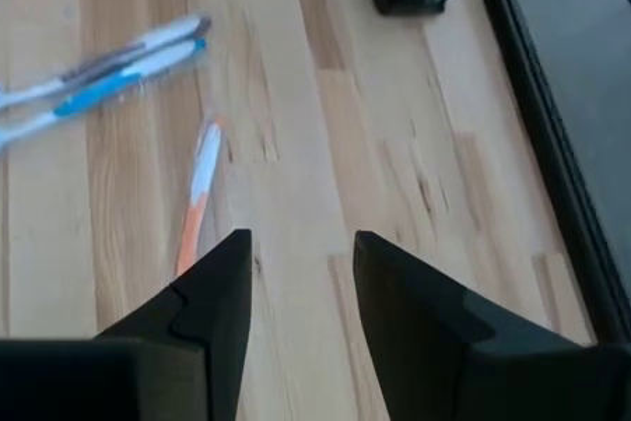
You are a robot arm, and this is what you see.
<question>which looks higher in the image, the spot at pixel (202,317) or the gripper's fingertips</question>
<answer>The gripper's fingertips.</answer>
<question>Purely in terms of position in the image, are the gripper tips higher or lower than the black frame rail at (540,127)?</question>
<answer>Lower.</answer>
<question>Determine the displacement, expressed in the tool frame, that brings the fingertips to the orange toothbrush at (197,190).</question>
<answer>2.0 inches left / 2.5 inches down / 7.1 inches forward.</answer>
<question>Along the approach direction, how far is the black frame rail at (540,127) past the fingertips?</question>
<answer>12.9 inches.</answer>
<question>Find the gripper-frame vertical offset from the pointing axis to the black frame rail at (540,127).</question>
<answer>2.3 inches down.</answer>
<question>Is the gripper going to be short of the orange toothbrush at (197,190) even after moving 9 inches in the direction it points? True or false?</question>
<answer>False.</answer>
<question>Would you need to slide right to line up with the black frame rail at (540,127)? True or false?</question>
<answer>True.</answer>
